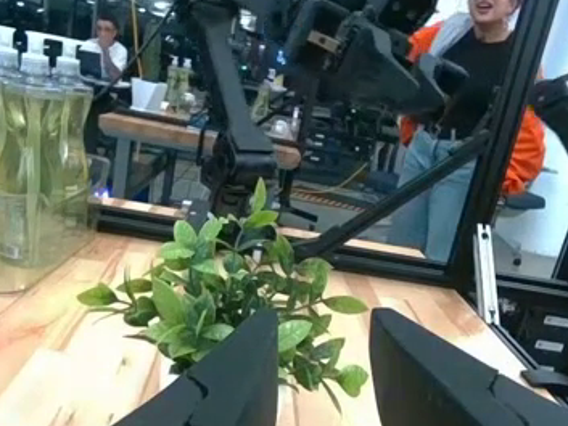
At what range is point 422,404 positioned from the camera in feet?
0.248

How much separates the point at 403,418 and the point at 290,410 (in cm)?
34.8

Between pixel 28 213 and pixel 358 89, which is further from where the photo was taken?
pixel 28 213

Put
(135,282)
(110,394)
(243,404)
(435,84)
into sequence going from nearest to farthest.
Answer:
1. (243,404)
2. (135,282)
3. (110,394)
4. (435,84)

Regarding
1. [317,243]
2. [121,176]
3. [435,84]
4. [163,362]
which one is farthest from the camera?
[121,176]

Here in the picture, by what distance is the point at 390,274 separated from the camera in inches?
30.19

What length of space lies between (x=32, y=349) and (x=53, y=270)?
0.170 metres

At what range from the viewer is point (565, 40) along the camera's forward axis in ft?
11.953

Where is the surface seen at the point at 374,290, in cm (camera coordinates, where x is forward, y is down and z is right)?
(70.8, 10.6, 12.2)

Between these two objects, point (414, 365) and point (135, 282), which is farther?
point (135, 282)

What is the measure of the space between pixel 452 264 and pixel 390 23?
39.5 centimetres

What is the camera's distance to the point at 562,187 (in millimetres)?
3472

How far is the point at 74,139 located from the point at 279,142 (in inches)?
58.14

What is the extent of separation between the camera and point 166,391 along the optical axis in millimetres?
68

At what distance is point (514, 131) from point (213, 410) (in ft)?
2.451

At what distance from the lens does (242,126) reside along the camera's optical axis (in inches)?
28.55

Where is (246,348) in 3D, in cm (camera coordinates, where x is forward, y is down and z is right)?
(8.3, 2.2, -0.6)

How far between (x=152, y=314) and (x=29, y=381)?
0.491 feet

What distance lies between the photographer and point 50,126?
1.868ft

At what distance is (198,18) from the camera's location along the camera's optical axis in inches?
30.08

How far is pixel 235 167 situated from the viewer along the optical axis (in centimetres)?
70.9

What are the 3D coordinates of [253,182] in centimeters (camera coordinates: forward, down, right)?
(73.7, -4.2, -4.3)

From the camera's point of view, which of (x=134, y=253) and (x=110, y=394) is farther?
(x=134, y=253)
